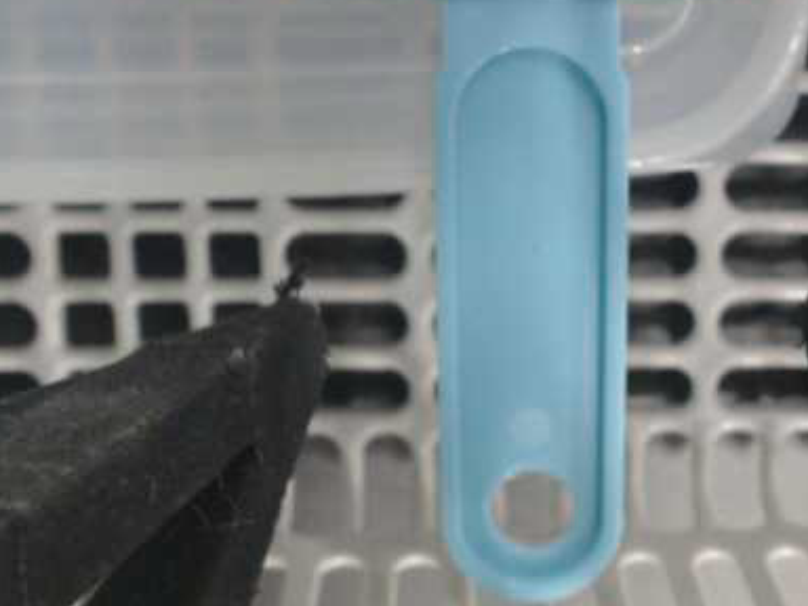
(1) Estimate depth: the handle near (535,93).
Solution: 6.8 in
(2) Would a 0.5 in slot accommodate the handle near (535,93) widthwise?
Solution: Nope
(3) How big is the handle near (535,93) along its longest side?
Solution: 3.3 in
